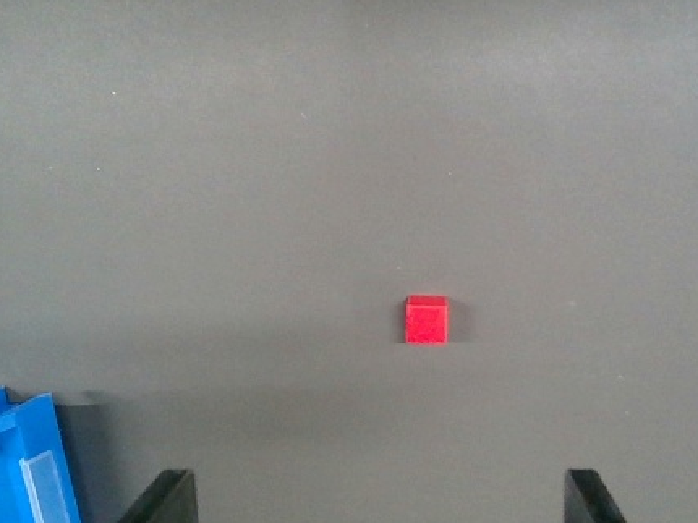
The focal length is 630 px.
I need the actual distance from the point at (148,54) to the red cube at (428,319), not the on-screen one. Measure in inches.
Close to 13.5 inches.

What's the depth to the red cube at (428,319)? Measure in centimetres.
Somewhere near 56.1 centimetres.

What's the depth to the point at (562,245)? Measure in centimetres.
Somewhere near 56.4 centimetres.

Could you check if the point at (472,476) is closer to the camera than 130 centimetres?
yep

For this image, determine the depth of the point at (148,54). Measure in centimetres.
I'd estimate 57.3 centimetres.

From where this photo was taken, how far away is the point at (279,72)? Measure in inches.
It's roughly 22.1 inches from the lens.

